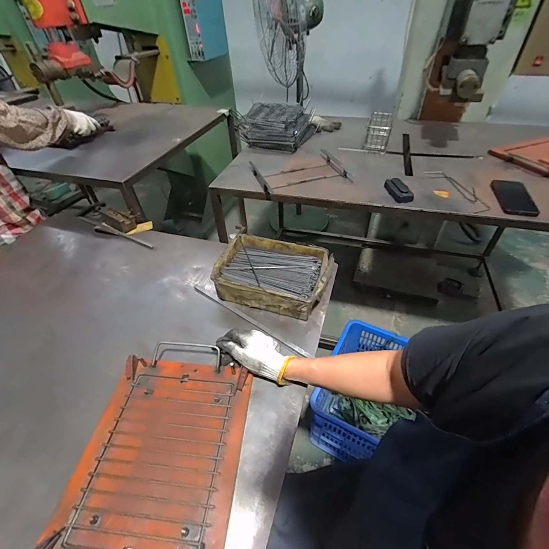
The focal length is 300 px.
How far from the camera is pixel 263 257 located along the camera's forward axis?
743 mm

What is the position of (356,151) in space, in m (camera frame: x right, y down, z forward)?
(0.301, -0.450, 1.090)

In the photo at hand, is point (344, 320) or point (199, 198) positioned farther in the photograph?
point (199, 198)

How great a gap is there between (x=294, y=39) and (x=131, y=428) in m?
1.636

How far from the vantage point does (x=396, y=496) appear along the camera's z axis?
271 mm

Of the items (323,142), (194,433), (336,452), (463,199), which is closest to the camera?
(194,433)

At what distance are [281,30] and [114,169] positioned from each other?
1.044 meters

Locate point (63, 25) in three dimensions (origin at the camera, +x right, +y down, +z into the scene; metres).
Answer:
(-0.825, -0.973, 1.161)

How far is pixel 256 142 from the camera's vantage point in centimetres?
114.5

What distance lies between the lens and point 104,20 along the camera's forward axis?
128.0 centimetres

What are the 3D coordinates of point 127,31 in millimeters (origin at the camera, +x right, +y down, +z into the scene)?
(-741, -1222, 1493)

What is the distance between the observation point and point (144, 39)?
1528 millimetres

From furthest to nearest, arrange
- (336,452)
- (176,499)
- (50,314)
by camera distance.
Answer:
(336,452), (50,314), (176,499)

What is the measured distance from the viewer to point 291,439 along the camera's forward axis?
1.655ft

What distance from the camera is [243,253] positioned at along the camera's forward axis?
757mm

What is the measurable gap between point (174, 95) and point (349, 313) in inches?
62.50

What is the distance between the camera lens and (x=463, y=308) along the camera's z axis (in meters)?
1.483

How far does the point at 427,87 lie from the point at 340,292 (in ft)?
3.121

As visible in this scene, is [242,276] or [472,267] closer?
[242,276]

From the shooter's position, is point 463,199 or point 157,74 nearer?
point 463,199

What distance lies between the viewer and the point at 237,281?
2.165 ft

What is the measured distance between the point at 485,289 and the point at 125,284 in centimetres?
170.1

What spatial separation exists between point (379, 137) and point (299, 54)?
70.2 centimetres
